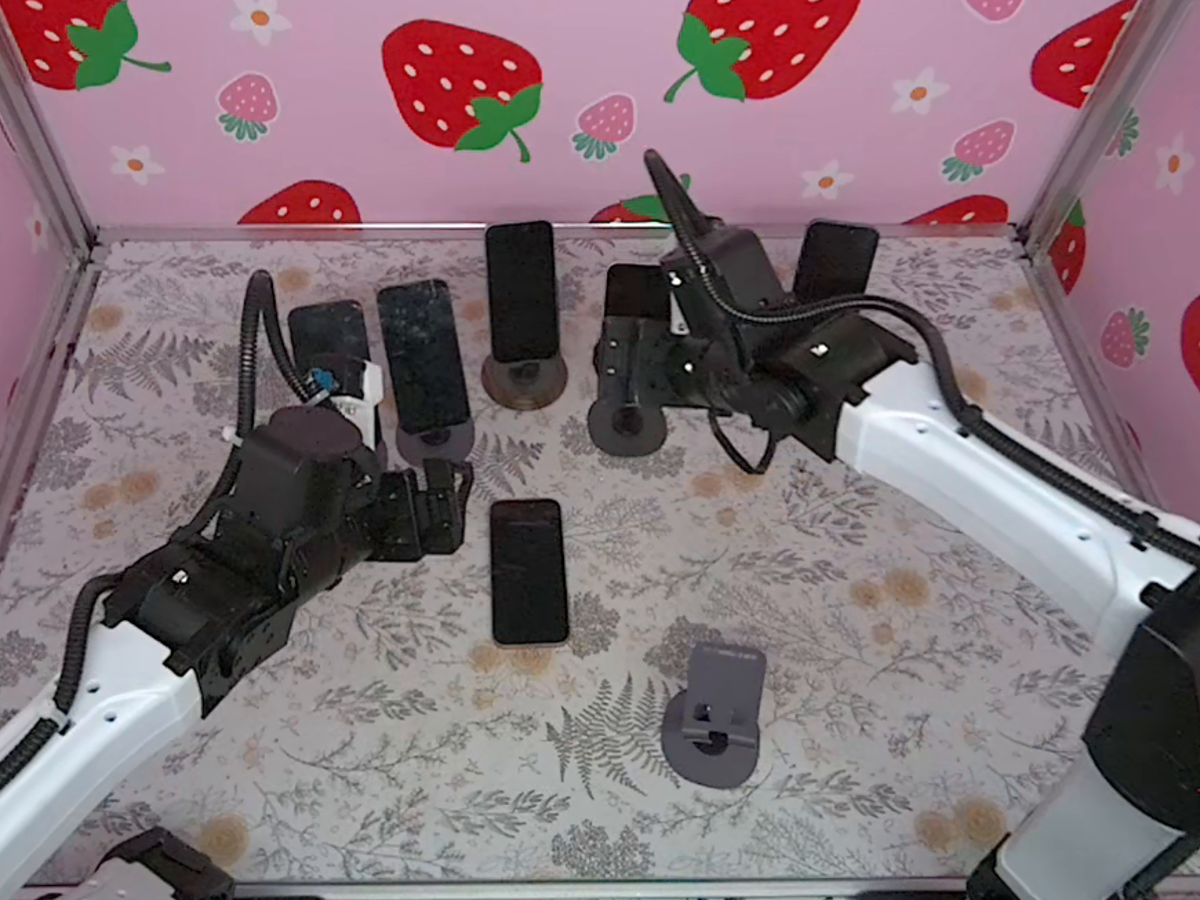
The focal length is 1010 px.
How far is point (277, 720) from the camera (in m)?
0.871
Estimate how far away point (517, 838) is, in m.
0.807
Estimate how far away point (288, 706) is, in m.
0.873
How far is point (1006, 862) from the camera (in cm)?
64.7
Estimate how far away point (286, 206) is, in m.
1.260
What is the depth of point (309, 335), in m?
0.935
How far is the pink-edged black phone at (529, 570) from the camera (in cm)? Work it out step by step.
True size ≈ 14.1 cm
Opposite edges: (529, 496), (529, 644)
Size in pixels = 644 - 496 = 148 px
Depth = focal length * true size / size in pixels = 1010 * 14.1 / 148 = 96.2 cm
